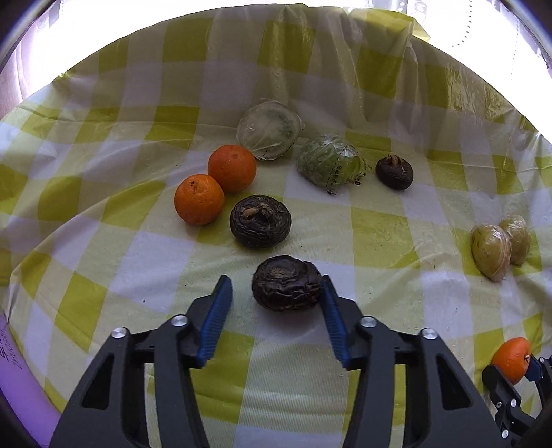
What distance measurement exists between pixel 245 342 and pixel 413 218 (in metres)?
0.172

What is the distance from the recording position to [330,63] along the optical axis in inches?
6.65

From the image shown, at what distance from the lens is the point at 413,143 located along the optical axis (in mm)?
208

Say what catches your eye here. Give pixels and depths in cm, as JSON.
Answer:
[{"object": "dark fruit", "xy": [286, 288], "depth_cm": 10.1}]

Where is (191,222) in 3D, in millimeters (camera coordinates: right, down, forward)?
(-63, -5, 148)

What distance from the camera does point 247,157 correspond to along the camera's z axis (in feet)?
0.537

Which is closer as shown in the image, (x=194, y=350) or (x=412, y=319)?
(x=194, y=350)

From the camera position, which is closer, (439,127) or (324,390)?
(324,390)

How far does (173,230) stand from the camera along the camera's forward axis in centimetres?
15.2

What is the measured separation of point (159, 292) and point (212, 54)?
0.229 metres

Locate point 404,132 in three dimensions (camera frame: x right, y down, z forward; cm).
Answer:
(15.4, -11.8, 20.6)

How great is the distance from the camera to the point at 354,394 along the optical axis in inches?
3.41

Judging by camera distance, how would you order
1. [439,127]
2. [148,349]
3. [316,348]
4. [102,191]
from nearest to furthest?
[148,349] < [316,348] < [102,191] < [439,127]

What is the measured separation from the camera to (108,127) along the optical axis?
0.176 m

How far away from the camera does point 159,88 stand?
0.179m

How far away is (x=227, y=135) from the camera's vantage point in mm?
217

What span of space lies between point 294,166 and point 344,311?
0.501 ft

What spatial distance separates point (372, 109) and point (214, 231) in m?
0.217
